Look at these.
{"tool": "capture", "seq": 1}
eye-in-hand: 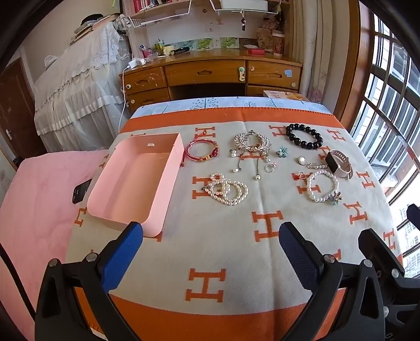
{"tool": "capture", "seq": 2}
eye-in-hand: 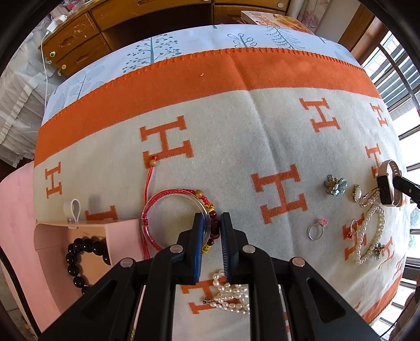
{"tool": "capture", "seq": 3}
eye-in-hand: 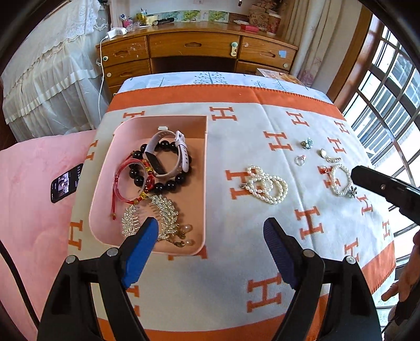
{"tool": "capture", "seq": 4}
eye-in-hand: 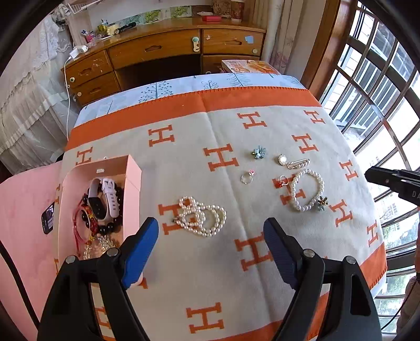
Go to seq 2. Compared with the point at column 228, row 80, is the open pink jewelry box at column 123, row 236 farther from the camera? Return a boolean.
false
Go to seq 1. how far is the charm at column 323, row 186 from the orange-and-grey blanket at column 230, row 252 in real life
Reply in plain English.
A straight line from the orange-and-grey blanket at column 230, row 252 to the charm at column 323, row 186 would be 197mm long.
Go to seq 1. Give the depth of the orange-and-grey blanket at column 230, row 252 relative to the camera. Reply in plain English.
The estimated depth of the orange-and-grey blanket at column 230, row 252 from the camera is 192mm.
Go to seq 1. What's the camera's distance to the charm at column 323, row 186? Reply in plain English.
The distance between the lens and the charm at column 323, row 186 is 235mm.
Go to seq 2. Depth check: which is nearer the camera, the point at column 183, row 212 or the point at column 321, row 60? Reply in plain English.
Looking at the point at column 183, row 212 and the point at column 321, row 60, what sits nearer the lens is the point at column 183, row 212.
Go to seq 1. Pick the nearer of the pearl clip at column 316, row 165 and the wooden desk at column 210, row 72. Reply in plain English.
Measured from the camera, the closer of the pearl clip at column 316, row 165 and the wooden desk at column 210, row 72 is the pearl clip.
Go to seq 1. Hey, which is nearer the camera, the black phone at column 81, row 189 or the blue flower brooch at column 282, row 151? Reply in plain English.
Of the blue flower brooch at column 282, row 151 and the black phone at column 81, row 189, the one nearer the lens is the blue flower brooch.
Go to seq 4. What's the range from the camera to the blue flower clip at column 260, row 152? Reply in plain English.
From where the picture was taken, the blue flower clip at column 260, row 152 is about 245mm away.
